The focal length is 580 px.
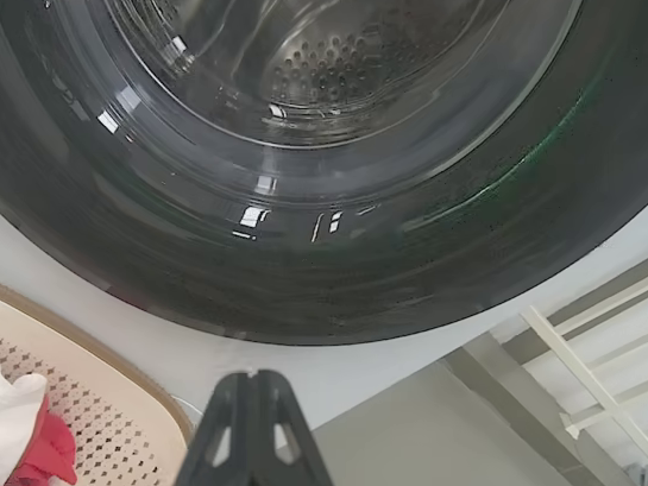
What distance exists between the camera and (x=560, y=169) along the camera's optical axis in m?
0.422

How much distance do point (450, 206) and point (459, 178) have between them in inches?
0.82

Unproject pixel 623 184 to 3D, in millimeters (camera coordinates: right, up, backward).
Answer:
(196, 36, -408)

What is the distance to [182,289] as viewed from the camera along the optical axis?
0.452 metres

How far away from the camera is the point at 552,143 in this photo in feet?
1.388

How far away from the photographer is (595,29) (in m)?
0.400

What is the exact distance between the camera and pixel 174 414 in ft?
1.732

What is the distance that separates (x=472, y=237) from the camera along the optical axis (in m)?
0.445

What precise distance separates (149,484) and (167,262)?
222 millimetres

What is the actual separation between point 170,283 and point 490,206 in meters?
0.249

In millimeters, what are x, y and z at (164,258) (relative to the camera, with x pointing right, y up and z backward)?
(-127, -12, -454)

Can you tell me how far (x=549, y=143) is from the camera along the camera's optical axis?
1.391ft

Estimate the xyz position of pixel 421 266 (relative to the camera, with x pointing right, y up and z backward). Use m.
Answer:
(0.074, -0.019, -0.452)

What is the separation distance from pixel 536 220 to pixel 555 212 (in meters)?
0.013

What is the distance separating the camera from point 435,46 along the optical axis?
0.442 metres

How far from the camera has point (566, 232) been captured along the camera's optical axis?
1.373ft
